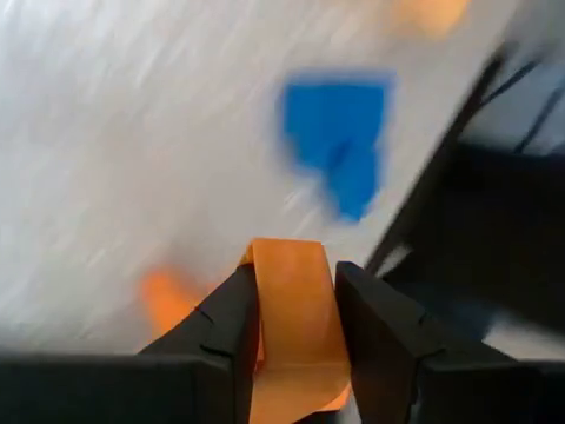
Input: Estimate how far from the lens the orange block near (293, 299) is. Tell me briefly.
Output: In camera coordinates, the orange block near (293, 299) has a depth of 89 mm.
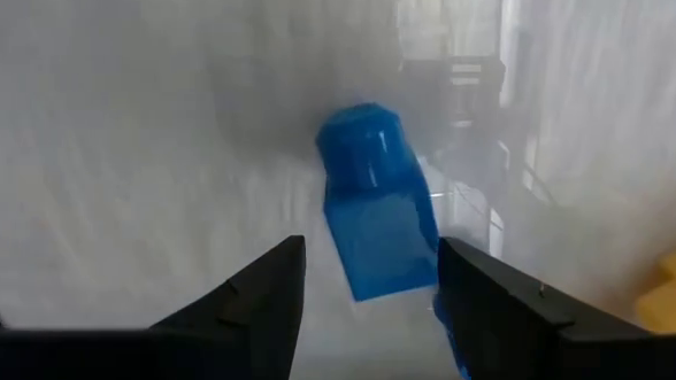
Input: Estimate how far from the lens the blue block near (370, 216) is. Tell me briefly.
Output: In camera coordinates, the blue block near (370, 216) has a depth of 118 mm.
